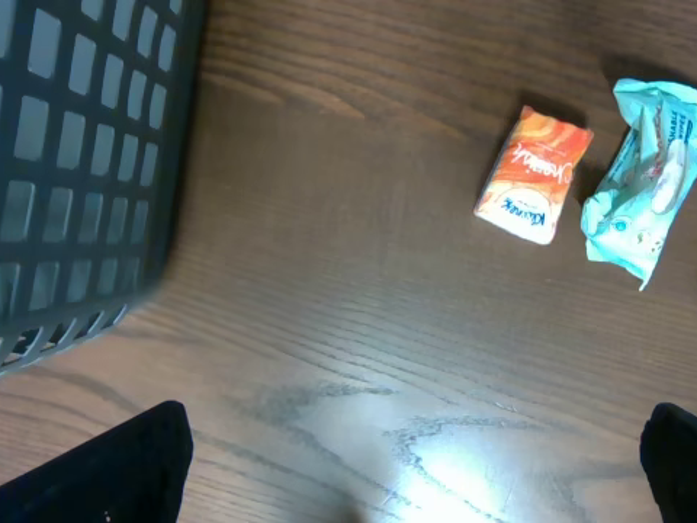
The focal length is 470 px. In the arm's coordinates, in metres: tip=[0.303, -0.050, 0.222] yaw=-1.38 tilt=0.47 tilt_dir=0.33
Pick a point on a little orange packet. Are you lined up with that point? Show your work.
Little orange packet: pixel (522, 201)
Going straight down, the gripper lands at: (436, 313)
Error right in the image ≈ 0.052 m
Error up in the image ≈ 0.073 m
Image right, in the arm's axes = (cos(yaw), sin(yaw)) = (cos(-1.38), sin(-1.38)) = (0.190, -0.982)
Image up, in the arm's axes = (-sin(yaw), cos(yaw)) = (0.982, 0.190)
Move = error right × image right + error up × image up = 0.052 × (0.190, -0.982) + 0.073 × (0.982, 0.190) = (0.082, -0.037) m
Target = tip + move = (0.303, -0.050) + (0.082, -0.037) = (0.385, -0.087) m
Length of the move = √(0.082² + (-0.037)²) = 0.090 m
Lined up (within 0.02 m)? 0.090 ≥ 0.02, so no
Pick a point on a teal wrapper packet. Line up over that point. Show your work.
Teal wrapper packet: pixel (677, 118)
Going straight down, the gripper lands at: (436, 313)
Error right in the image ≈ 0.139 m
Error up in the image ≈ 0.120 m
Image right, in the arm's axes = (cos(yaw), sin(yaw)) = (cos(-1.38), sin(-1.38)) = (0.190, -0.982)
Image up, in the arm's axes = (-sin(yaw), cos(yaw)) = (0.982, 0.190)
Move = error right × image right + error up × image up = 0.139 × (0.190, -0.982) + 0.120 × (0.982, 0.190) = (0.144, -0.114) m
Target = tip + move = (0.303, -0.050) + (0.144, -0.114) = (0.447, -0.164) m
Length of the move = √(0.144² + (-0.114)²) = 0.184 m
Lined up before moving (within 0.02 m)? 0.184 ≥ 0.02, so no
